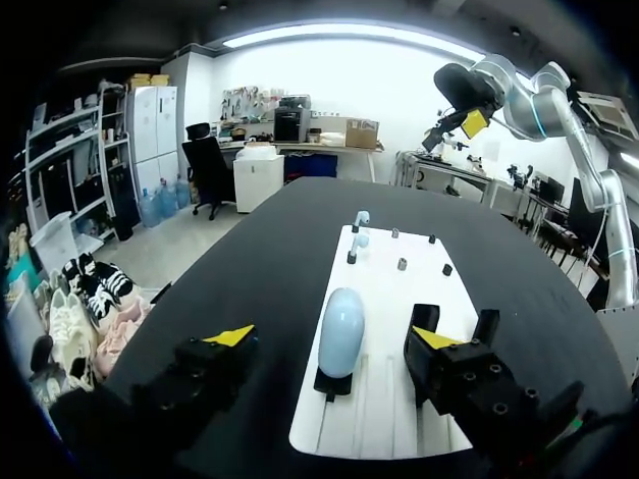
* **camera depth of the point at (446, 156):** 2221 mm
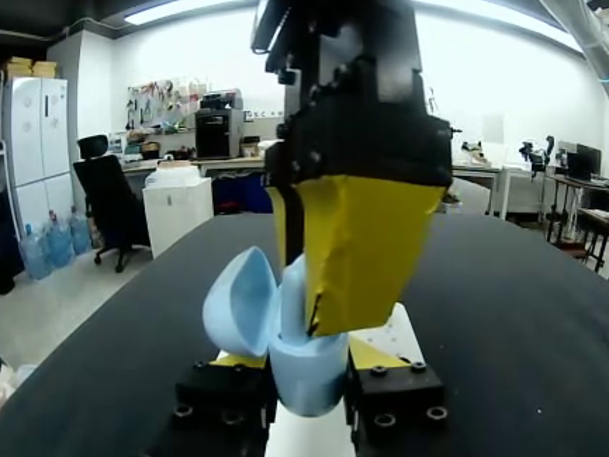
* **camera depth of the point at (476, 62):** 2503 mm
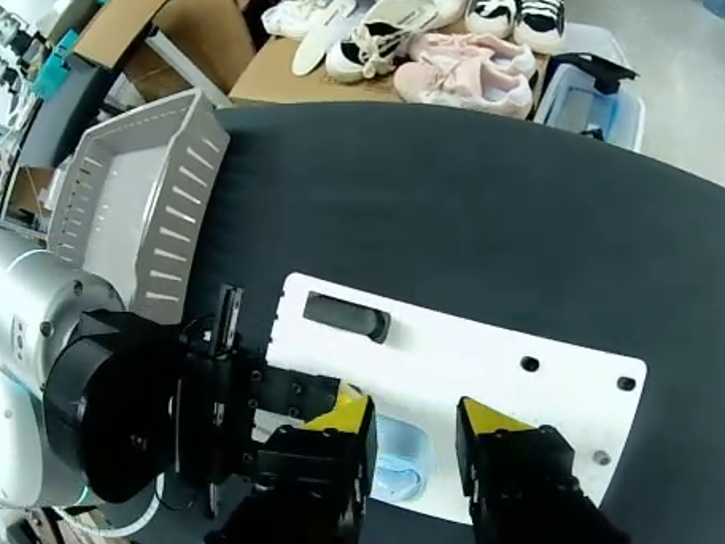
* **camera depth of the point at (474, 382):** 218 mm
